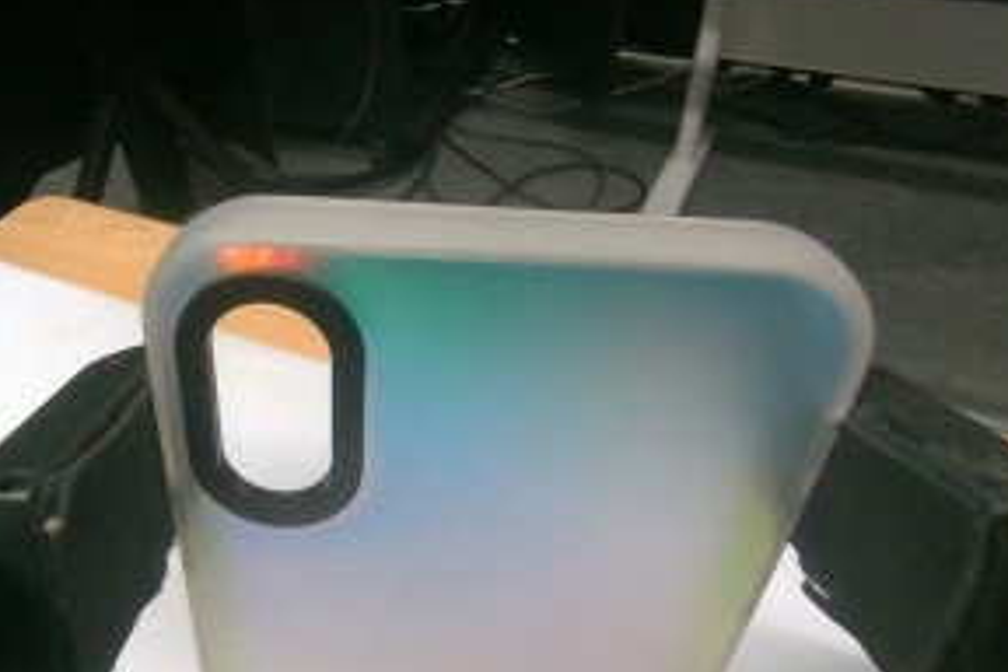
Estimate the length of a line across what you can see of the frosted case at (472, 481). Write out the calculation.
Actual size ≈ 6.7 cm
Edges: (169, 481), (813, 481)
Size in pixels = 813 − 169 = 644 px
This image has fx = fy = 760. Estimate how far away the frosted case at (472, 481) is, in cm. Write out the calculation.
Distance from the camera = focal length × actual size ÷ size in pixels = 760 × 6.7 ÷ 644 = 7.9 cm
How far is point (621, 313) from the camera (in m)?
0.069
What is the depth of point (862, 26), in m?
1.347
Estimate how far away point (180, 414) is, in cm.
7.5
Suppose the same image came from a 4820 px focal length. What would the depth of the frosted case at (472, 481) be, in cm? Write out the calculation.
Distance from the camera = focal length × actual size ÷ size in pixels = 4820 × 6.7 ÷ 644 = 50.1 cm
